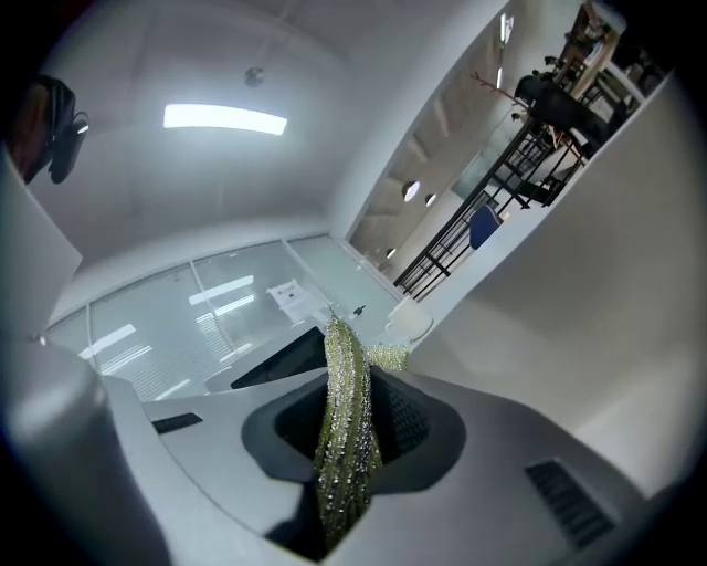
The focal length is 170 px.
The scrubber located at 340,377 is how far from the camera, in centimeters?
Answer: I'd say 7.8 cm.
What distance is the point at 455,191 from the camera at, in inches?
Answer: 152.4 in or so.
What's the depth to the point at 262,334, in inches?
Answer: About 47.5 in.
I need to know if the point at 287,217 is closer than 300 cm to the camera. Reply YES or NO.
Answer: YES.
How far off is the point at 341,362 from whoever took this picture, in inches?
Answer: Maybe 3.3 in.
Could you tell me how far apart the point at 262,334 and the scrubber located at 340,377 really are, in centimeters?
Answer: roughly 140.9 cm
